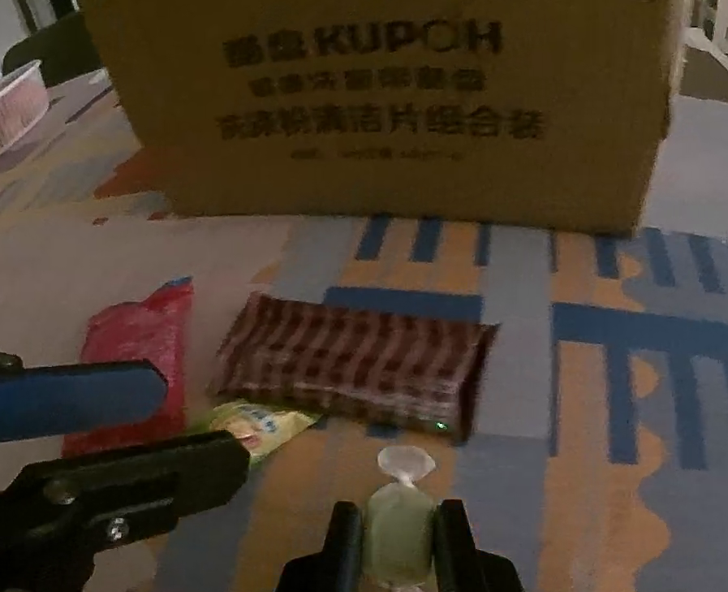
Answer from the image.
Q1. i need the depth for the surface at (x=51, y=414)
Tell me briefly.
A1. Estimated at 0.111m.

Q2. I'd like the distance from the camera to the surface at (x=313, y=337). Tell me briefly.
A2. Close to 0.174m.

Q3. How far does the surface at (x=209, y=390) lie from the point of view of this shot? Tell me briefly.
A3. Roughly 0.176m from the viewpoint.

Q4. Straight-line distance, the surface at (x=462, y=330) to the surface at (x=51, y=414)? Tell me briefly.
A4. Roughly 0.131m.

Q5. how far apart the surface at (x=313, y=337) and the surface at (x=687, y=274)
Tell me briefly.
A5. 0.154m

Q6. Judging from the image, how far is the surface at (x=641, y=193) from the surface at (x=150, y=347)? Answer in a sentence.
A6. The distance is about 0.199m.

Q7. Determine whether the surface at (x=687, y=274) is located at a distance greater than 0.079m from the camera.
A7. yes

